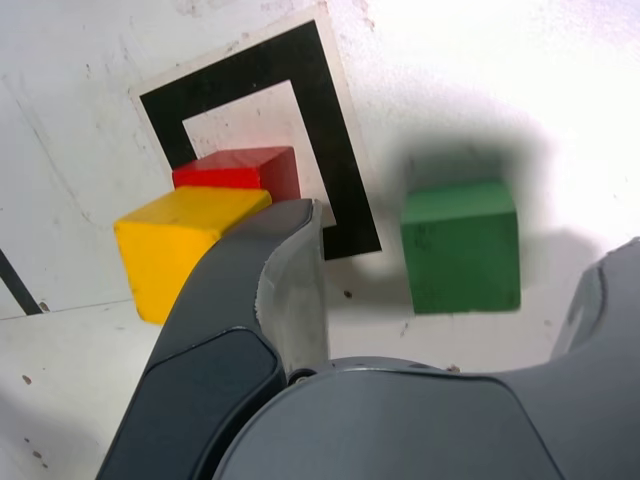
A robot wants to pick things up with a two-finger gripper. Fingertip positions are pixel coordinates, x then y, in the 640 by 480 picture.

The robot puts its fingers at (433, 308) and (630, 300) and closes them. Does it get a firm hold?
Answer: No

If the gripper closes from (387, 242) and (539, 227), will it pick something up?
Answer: Yes

